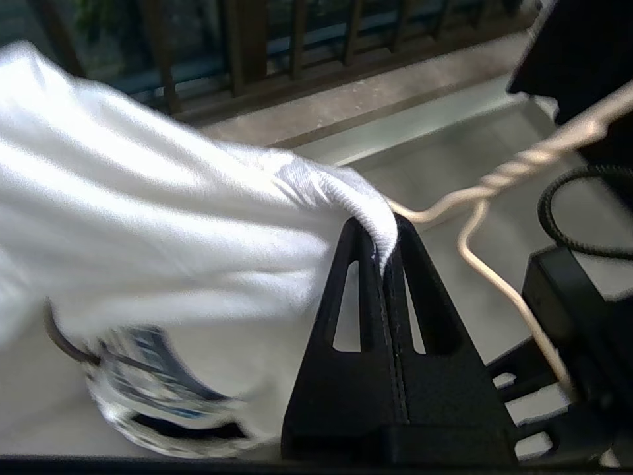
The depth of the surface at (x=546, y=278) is 0.23 meters.
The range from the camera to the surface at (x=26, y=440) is 0.87 meters.
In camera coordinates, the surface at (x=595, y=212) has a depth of 1.24 meters.
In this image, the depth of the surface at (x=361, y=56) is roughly 0.99 meters.
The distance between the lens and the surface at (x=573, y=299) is 0.22 meters.
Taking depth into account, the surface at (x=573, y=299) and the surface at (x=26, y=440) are 1.03 meters apart.
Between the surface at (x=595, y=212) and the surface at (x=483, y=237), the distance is 0.37 meters.
